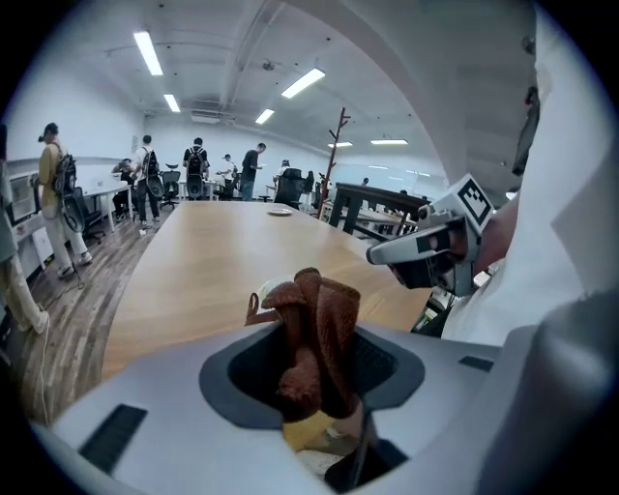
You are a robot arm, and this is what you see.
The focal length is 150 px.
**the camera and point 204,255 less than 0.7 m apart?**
yes

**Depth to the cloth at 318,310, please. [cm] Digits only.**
8.9

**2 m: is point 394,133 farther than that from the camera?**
yes

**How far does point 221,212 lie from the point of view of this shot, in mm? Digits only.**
685

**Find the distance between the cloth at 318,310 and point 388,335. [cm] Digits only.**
4.6

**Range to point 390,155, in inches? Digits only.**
159.7

